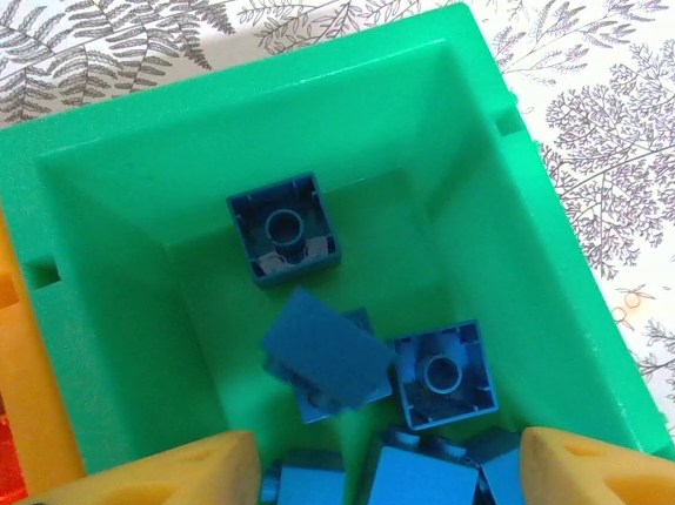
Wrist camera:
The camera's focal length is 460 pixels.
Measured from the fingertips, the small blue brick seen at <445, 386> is 0.064 metres away.
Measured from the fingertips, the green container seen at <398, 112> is 0.097 metres away.
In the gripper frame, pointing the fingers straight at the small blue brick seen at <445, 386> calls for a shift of 0.020 metres right and 0.027 metres down.
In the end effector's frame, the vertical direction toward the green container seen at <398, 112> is up.
